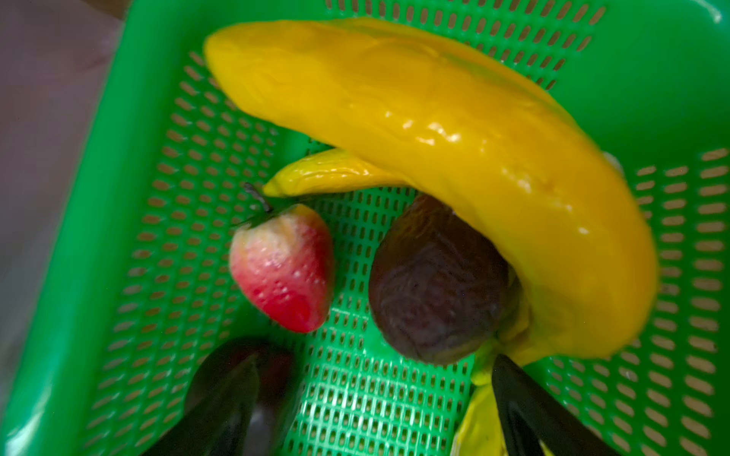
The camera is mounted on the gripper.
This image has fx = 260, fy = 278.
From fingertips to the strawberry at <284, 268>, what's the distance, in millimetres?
approx. 69 mm

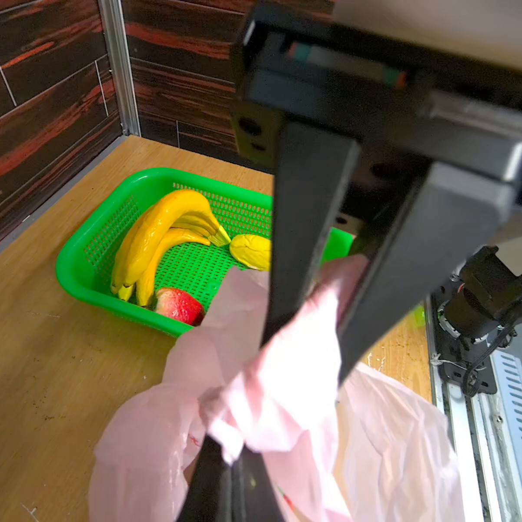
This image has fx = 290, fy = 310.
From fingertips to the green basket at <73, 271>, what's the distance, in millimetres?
approx. 341 mm

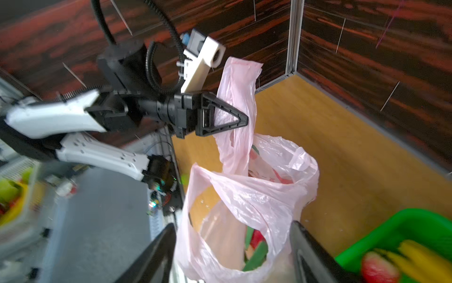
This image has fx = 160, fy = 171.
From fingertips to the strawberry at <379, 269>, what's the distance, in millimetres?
approx. 431 mm

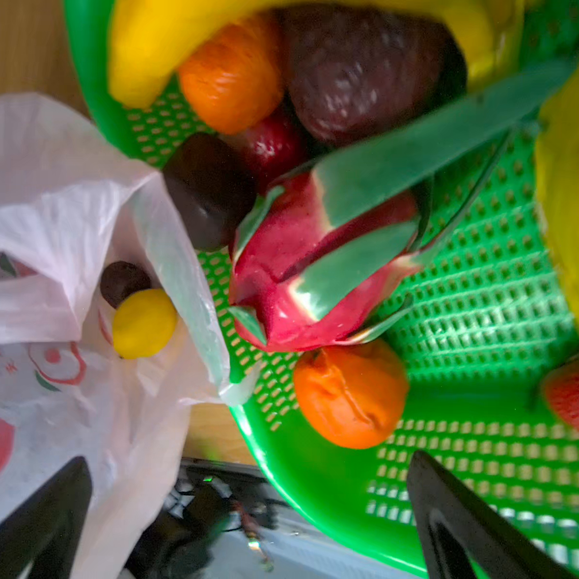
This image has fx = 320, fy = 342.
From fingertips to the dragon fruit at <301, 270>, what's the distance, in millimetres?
approx. 83 mm

